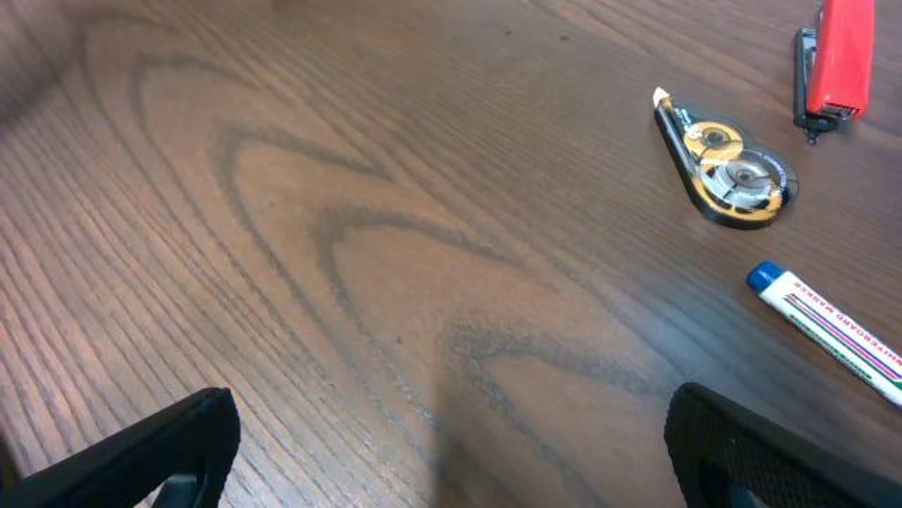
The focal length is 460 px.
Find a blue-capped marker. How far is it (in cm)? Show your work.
Location: (850, 343)
Opposite edges: (821, 345), (845, 315)
Size in pixels = sqrt((845 - 821)^2 + (345 - 315)^2) = 38 px
Real size ≈ 1.5 cm
Distance from the camera = focal length * real size / size in pixels = 460 * 1.5 / 38 = 18.2 cm
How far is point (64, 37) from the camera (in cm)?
33.5
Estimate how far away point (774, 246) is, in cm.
21.7
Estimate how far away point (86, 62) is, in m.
0.317
